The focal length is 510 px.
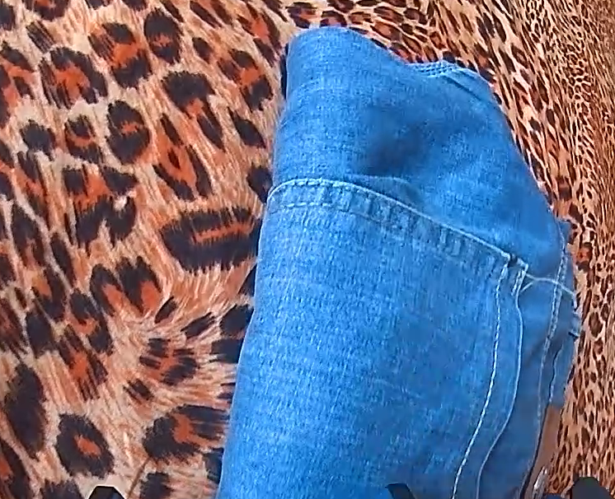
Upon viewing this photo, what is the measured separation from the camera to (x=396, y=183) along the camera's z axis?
0.147 meters

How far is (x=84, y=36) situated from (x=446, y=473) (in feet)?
0.561

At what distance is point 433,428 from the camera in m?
0.137

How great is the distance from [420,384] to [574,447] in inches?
10.92

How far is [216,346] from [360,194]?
61mm

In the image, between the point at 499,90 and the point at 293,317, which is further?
the point at 499,90

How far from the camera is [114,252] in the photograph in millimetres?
131

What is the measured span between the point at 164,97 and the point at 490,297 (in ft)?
0.392

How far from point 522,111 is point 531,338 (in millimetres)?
185

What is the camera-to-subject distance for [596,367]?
35.9cm

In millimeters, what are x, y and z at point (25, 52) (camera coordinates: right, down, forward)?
(-76, -61, 120)

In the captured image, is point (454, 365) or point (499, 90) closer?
point (454, 365)

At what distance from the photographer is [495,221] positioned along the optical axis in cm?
17.0

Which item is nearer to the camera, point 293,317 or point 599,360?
point 293,317

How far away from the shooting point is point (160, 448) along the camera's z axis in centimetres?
13.1

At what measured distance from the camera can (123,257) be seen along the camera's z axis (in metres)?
0.133

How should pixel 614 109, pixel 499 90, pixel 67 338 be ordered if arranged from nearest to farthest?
pixel 67 338 < pixel 499 90 < pixel 614 109

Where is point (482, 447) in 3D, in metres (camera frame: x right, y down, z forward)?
(0.059, 0.062, 0.150)

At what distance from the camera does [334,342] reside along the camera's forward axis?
0.124m

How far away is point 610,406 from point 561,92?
0.895 feet

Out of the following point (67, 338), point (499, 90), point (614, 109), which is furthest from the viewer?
point (614, 109)

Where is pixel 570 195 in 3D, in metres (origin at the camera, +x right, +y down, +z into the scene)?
(0.194, -0.049, 0.340)

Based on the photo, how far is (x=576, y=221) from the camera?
1.118ft
